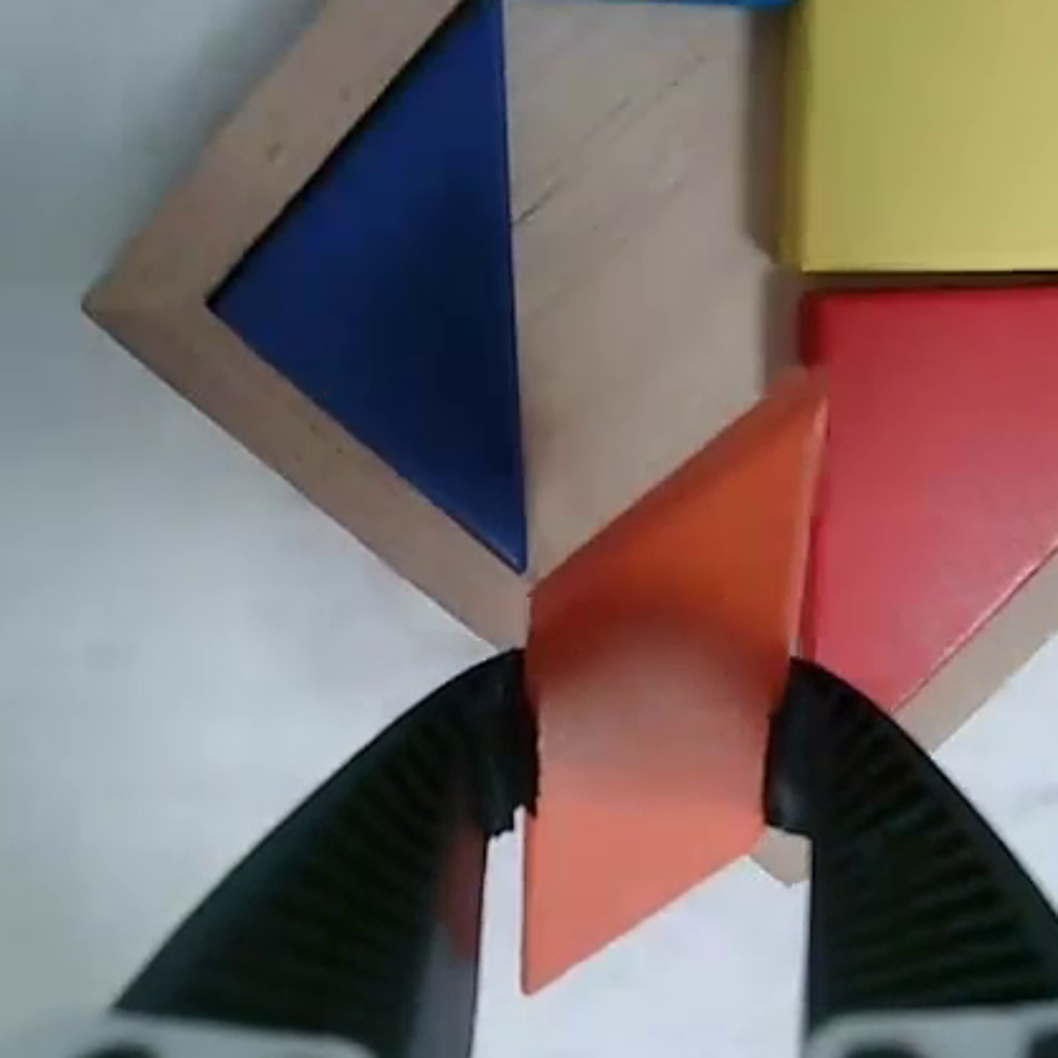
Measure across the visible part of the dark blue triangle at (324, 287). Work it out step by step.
Actual size ≈ 3.5 cm
Edges: (218, 293), (511, 279)
Size in the image = √((511 - 218)² + (293 - 279)²) = 293 px
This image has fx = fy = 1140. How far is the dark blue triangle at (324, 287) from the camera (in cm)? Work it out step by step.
Distance from the camera = focal length · actual size / size in the image = 1140 · 3.5 / 293 = 13.6 cm
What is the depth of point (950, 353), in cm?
15.0
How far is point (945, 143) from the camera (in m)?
0.142
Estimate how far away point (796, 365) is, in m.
0.155
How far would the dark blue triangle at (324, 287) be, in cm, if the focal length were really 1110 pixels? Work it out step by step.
Distance from the camera = focal length · actual size / size in the image = 1110 · 3.5 / 293 = 13.3 cm
